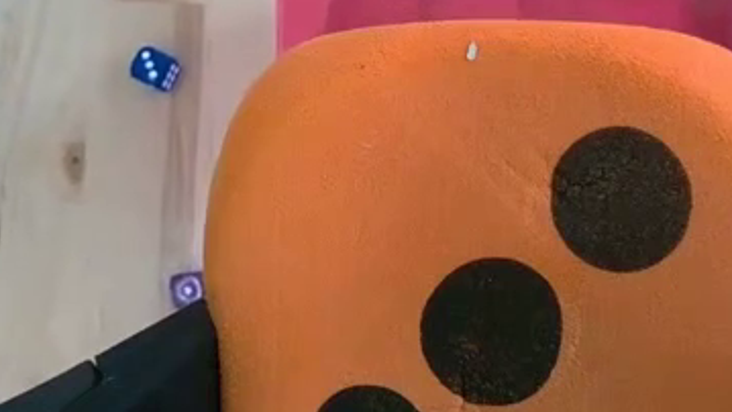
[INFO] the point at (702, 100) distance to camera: 0.073 m
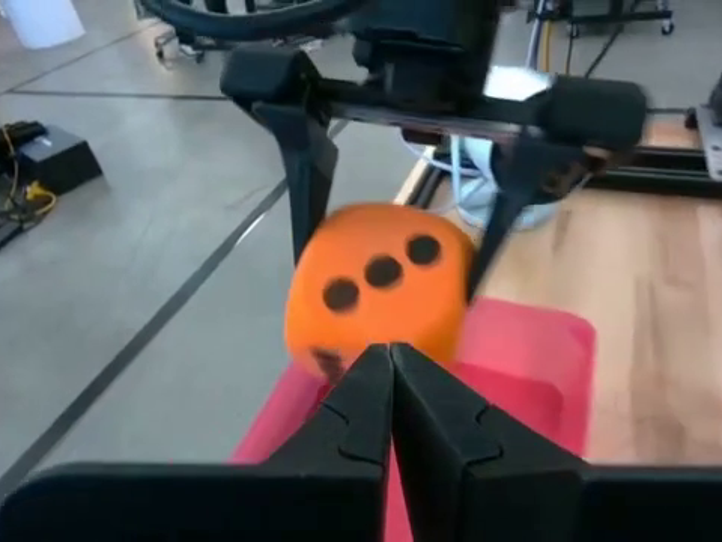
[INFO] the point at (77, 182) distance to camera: 2.737 m
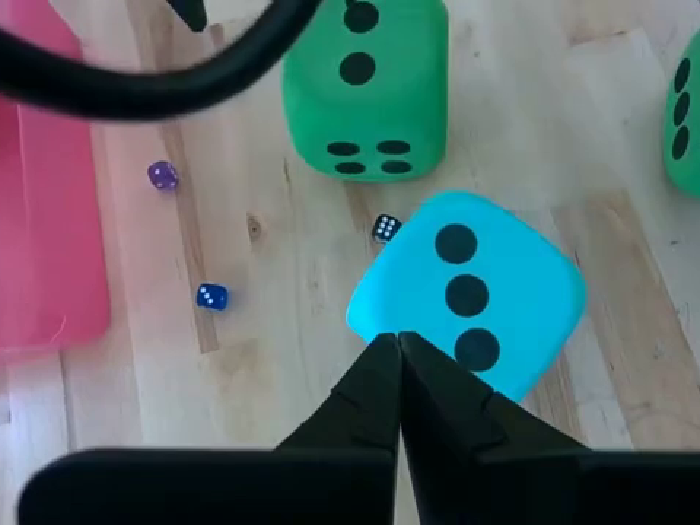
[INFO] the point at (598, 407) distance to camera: 0.240 m
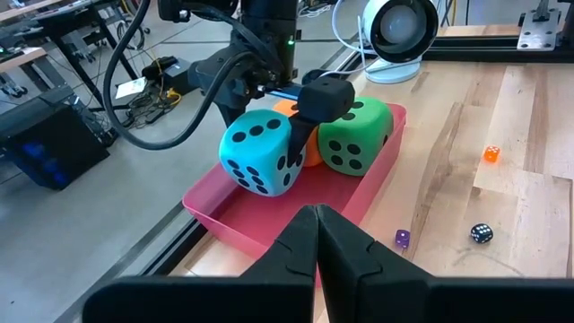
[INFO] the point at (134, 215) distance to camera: 1.792 m
